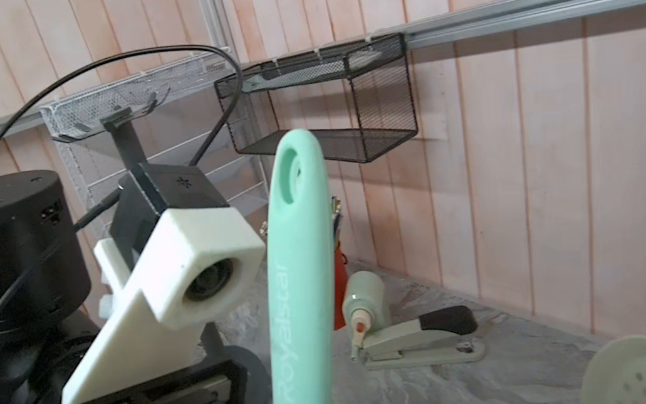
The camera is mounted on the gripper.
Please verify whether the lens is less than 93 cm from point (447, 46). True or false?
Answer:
True.
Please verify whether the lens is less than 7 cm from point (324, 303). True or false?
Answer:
False.
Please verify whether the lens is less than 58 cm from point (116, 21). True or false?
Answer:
False.
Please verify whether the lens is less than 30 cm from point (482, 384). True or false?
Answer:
False.
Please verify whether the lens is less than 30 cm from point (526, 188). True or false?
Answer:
False.
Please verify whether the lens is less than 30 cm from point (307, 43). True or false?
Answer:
False.
